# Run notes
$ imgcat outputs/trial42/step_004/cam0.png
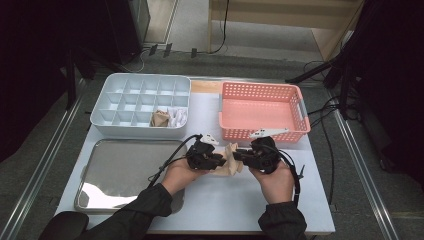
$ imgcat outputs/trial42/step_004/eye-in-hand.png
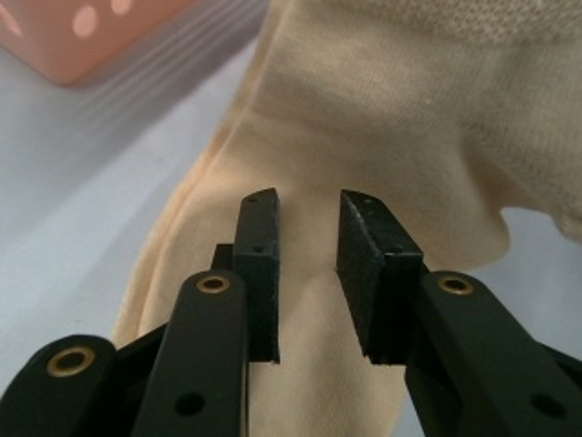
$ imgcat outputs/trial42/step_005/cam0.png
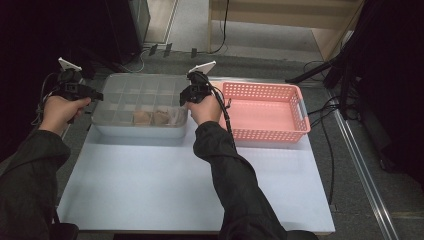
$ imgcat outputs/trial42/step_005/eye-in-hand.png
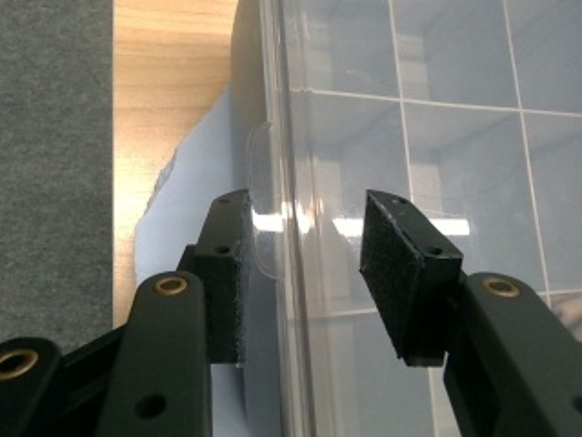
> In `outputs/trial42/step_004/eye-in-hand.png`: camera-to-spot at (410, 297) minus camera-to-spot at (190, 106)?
-6.5 cm
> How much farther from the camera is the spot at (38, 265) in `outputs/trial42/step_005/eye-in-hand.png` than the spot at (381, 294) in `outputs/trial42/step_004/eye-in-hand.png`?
66.0 cm
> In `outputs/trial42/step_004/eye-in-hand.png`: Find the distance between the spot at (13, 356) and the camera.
9.3 cm
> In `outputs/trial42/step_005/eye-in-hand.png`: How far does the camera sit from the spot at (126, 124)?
19.7 cm
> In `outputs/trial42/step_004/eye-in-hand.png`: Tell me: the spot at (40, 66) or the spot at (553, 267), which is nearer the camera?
the spot at (40, 66)
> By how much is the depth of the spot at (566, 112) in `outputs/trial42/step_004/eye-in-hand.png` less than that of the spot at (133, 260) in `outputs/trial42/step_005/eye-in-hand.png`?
10.7 cm
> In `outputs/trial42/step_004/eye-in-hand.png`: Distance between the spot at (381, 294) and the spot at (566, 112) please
4.9 cm
